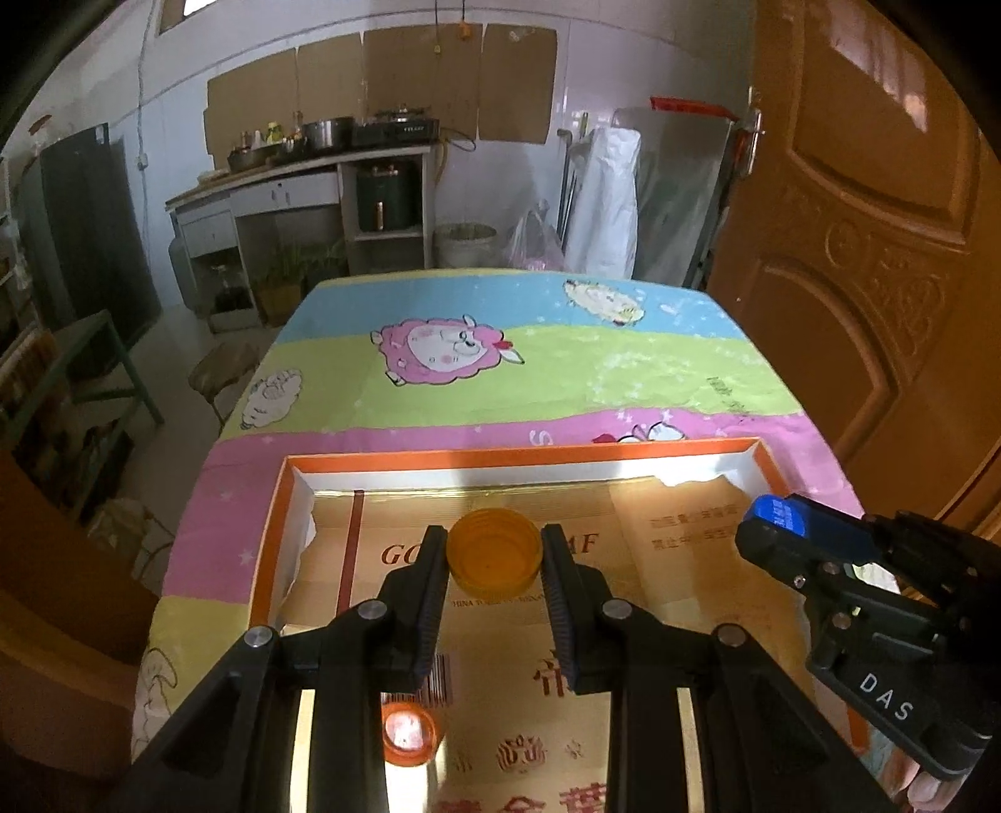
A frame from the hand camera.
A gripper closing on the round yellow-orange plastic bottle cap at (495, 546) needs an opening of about 3cm.
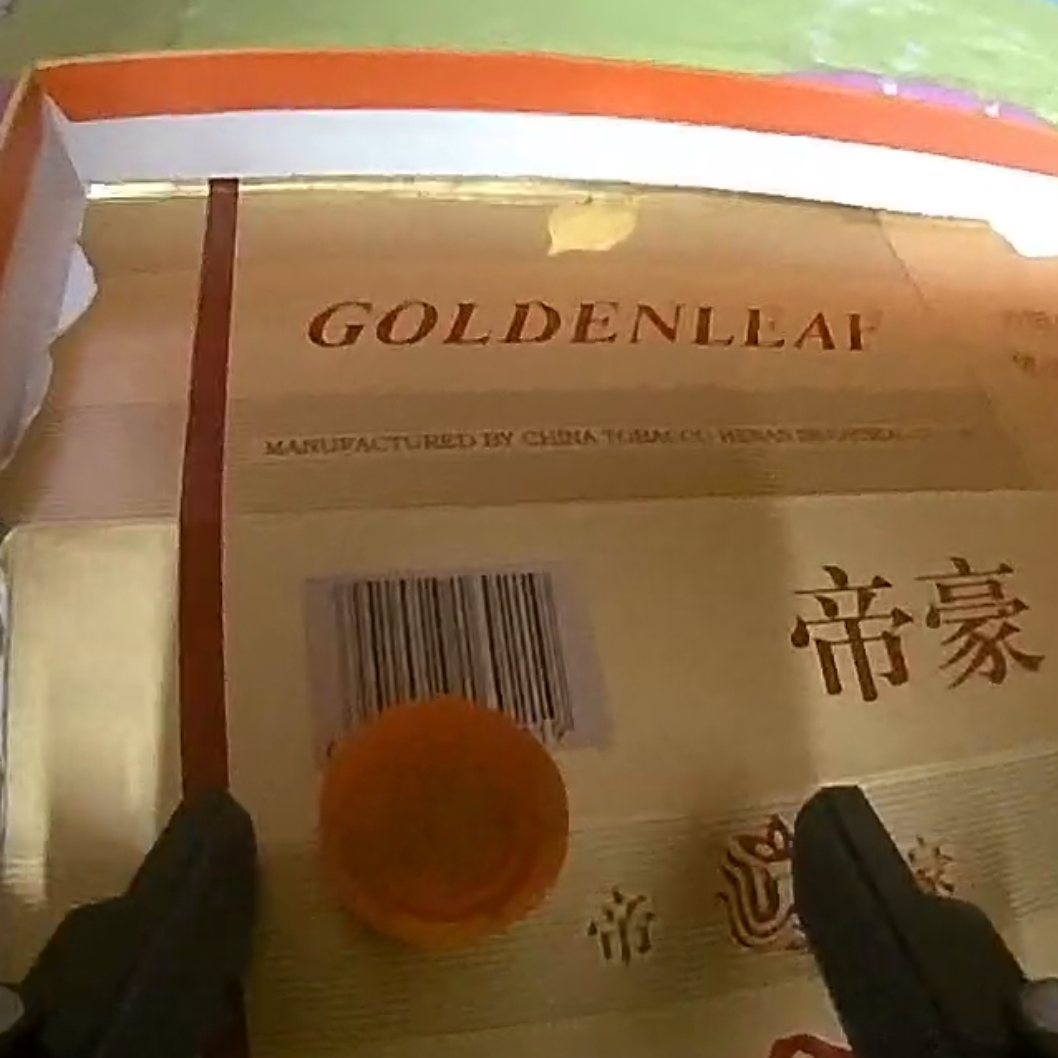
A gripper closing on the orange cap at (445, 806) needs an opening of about 3cm.
